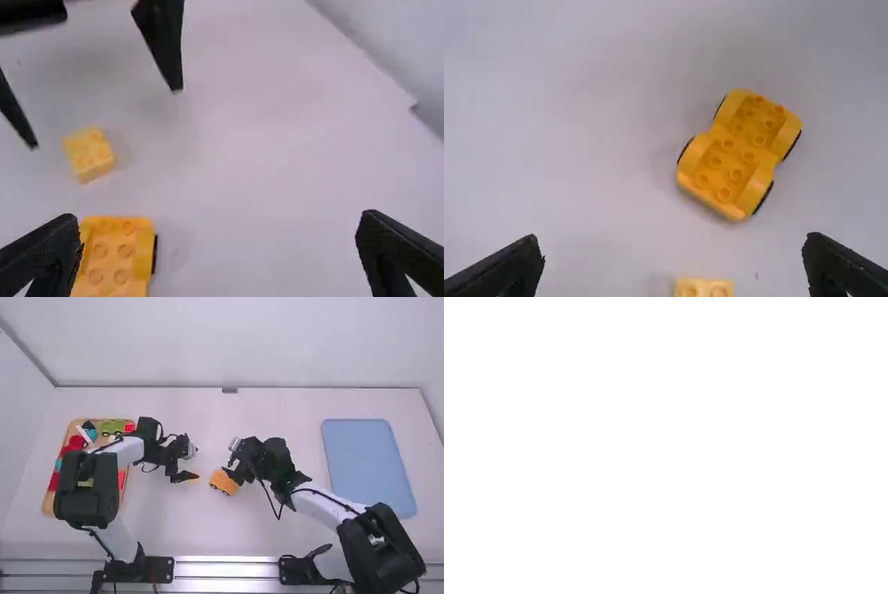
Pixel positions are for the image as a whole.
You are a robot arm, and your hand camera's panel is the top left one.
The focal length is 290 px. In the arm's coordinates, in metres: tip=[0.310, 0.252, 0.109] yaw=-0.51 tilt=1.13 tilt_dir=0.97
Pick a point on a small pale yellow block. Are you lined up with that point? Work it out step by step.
Small pale yellow block: pixel (88, 155)
Spot straight below the gripper: (181, 295)
Offset right in the picture ≈ -0.085 m
Offset up in the picture ≈ 0.095 m
Picture right, in the arm's axes = (cos(yaw), sin(yaw)) = (cos(-0.51), sin(-0.51)) = (0.873, -0.488)
Picture up, in the arm's axes = (-sin(yaw), cos(yaw)) = (0.488, 0.873)
Move = offset right · picture right + offset up · picture up = -0.085 · (0.873, -0.488) + 0.095 · (0.488, 0.873) = (-0.028, 0.124) m
New position = tip + move = (0.310, 0.252) + (-0.028, 0.124) = (0.282, 0.376) m
Distance to move = √((-0.028)² + 0.124²) = 0.127 m
Lined up (within 0.02 m)? 0.127 ≥ 0.02, so no
